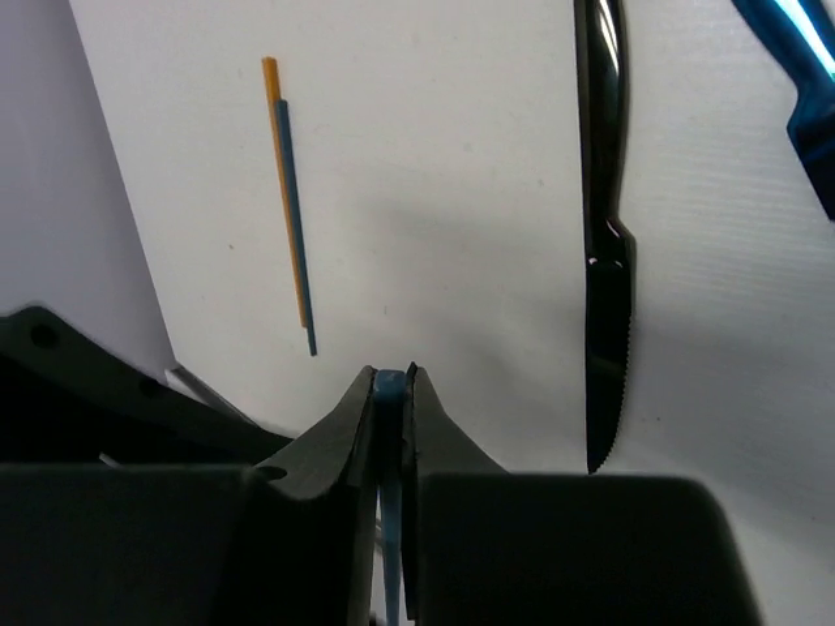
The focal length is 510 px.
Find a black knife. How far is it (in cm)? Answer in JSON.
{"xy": [598, 18], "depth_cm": 17.3}
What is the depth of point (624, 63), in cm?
17.5
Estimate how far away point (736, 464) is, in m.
0.196
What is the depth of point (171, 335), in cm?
67.7
